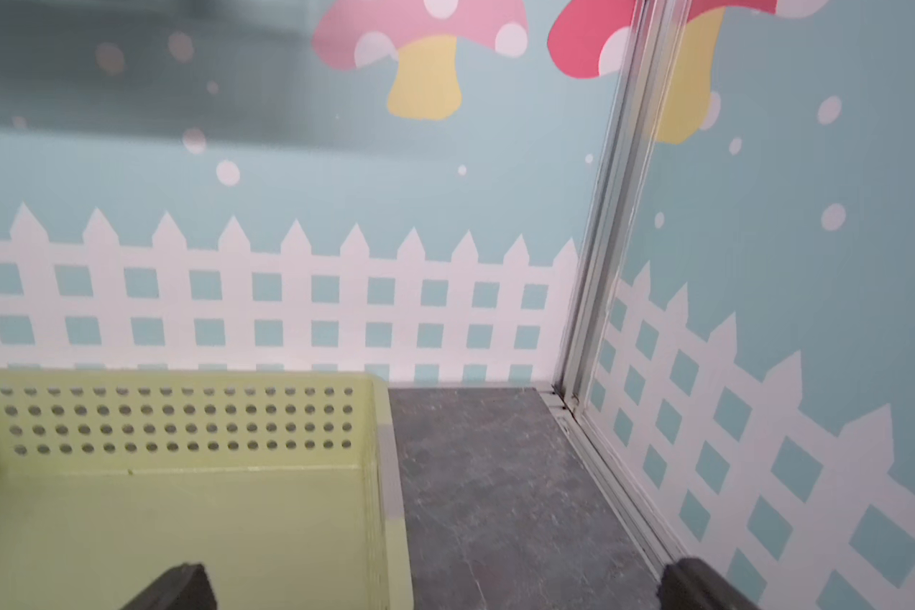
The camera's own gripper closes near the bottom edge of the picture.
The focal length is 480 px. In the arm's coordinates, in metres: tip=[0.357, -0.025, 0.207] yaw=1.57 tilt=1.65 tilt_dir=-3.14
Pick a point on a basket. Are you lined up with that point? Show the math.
Basket: pixel (60, 483)
Going straight down, the gripper lands: below the image
Gap right in the image ≈ -0.270 m
Gap up in the image ≈ 0.224 m
Image right, in the arm's axes = (cos(yaw), sin(yaw)) = (cos(1.57), sin(1.57)) = (0.001, 1.000)
Image up, in the arm's axes = (-sin(yaw), cos(yaw)) = (-1.000, 0.001)
Move = gap right × image right + gap up × image up = -0.270 × (0.001, 1.000) + 0.224 × (-1.000, 0.001) = (-0.224, -0.270) m
Goal = tip + move = (0.357, -0.025) + (-0.224, -0.270) = (0.133, -0.295) m
Distance to move = √((-0.224)² + (-0.270)²) = 0.351 m
Lined up (within 0.02 m)? 0.351 ≥ 0.02, so no
